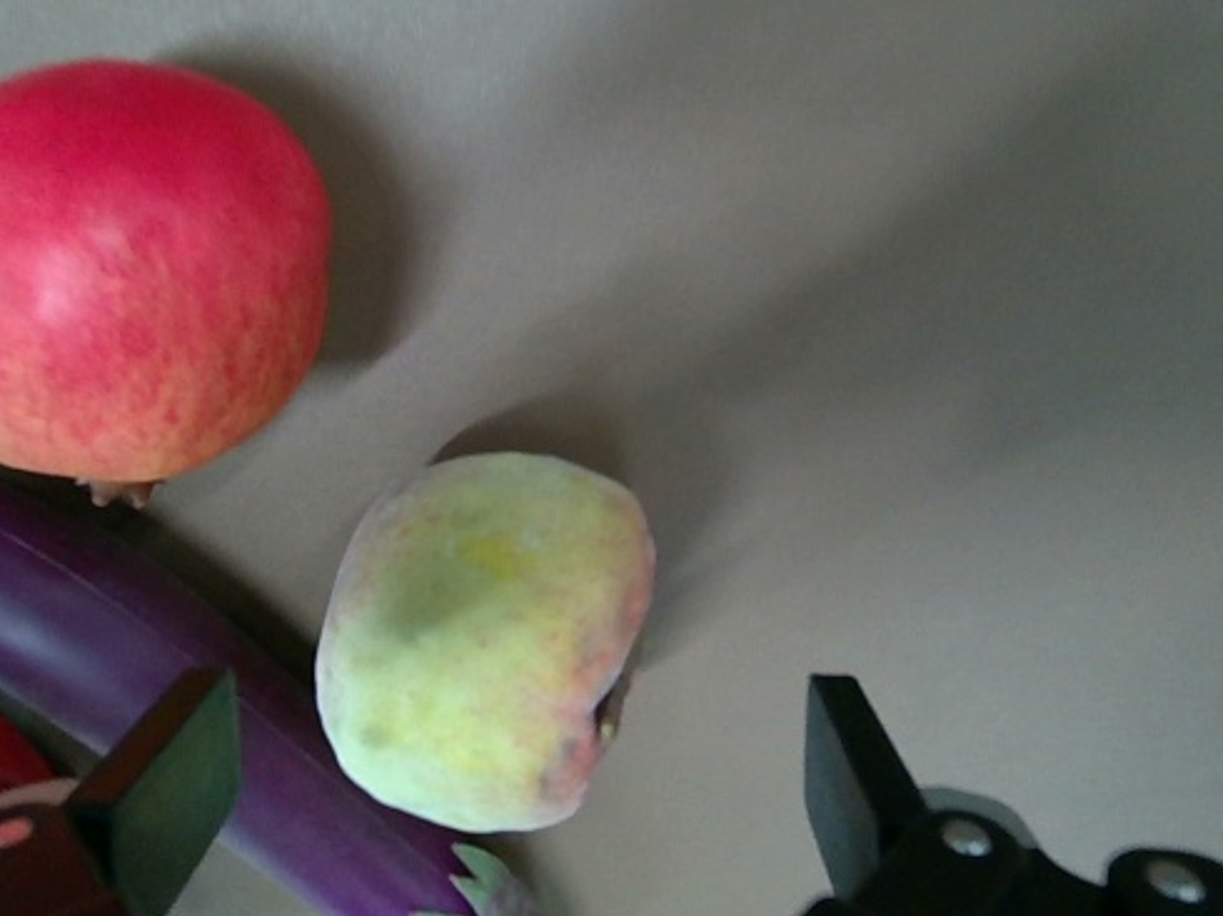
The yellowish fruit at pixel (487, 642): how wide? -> The yellowish fruit at pixel (487, 642): about 6.0 cm.
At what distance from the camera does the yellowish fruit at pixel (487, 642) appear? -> Maybe 18.0 cm.
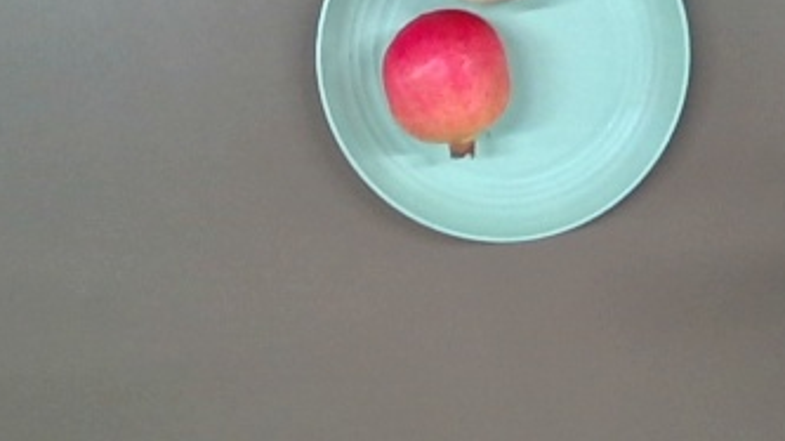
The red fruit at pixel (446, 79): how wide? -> The red fruit at pixel (446, 79): about 7.3 cm.
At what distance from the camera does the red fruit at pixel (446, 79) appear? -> Maybe 49.7 cm.
